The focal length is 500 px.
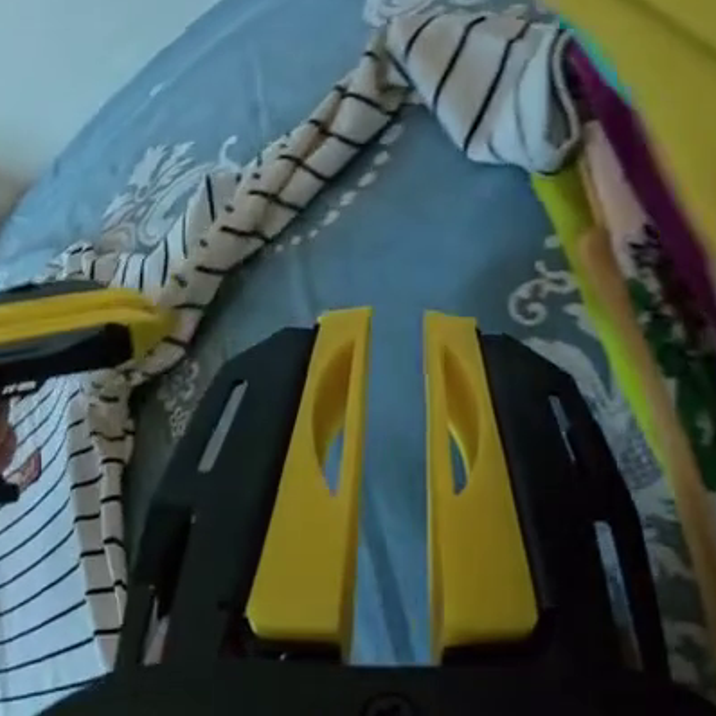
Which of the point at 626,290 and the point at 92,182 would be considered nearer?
the point at 626,290

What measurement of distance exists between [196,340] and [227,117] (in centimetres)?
27.9

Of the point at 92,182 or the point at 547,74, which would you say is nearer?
the point at 547,74

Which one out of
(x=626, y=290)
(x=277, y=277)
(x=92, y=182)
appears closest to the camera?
(x=626, y=290)

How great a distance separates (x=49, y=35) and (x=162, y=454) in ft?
2.80

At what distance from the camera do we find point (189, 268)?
36.7 centimetres

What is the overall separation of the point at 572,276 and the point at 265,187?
8.91 inches

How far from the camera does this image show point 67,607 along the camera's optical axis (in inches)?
13.43

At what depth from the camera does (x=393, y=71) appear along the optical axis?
309 mm

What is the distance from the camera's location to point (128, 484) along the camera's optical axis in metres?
0.35

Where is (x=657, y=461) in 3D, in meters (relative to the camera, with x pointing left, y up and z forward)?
(-0.115, -0.041, 0.171)

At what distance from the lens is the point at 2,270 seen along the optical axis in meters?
0.82

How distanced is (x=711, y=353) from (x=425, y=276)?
158 mm

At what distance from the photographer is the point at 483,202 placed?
0.27 m

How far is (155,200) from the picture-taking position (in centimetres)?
51.7

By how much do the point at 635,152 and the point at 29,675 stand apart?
560 millimetres

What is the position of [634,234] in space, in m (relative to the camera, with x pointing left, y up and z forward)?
(-0.104, 0.046, 0.168)

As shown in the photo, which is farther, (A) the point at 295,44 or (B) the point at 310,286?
(A) the point at 295,44

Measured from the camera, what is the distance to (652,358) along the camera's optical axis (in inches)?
6.14

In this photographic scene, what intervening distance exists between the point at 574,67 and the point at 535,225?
8.3 centimetres

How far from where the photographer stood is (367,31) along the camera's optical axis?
0.42 meters

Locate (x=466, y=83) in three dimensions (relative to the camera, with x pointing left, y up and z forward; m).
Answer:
(-0.064, 0.166, 0.272)

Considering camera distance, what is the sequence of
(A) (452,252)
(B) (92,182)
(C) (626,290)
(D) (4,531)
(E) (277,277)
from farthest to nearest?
(B) (92,182) > (D) (4,531) > (E) (277,277) > (A) (452,252) > (C) (626,290)
